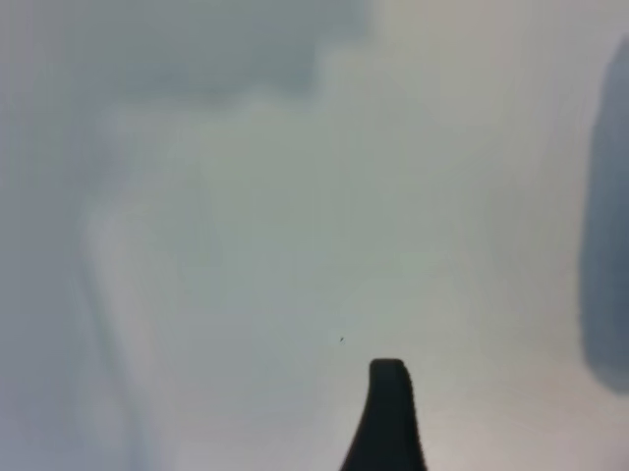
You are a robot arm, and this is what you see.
How much distance separates the camera from the spot at 27,372? Report lengths in inches.

9.3 inches

How far away does the spot at 282,296 sit from the point where this was shot? Report lengths in inches.

9.5 inches

Range to the spot at 7,95? Report lengths in inches.

8.8 inches

Tell me how far into the scene the spot at 424,201 sits, measured from the camera. Report lengths in inches.

9.4 inches

Does the gap between the lens and the spot at 134,206 exceed 7 inches?

yes

Checking: how far is the spot at 327,425 from my camera right now? Report lengths in inches.

9.9 inches

What depth does the camera see the spot at 257,335 at? Report lengths in inches.

9.5 inches

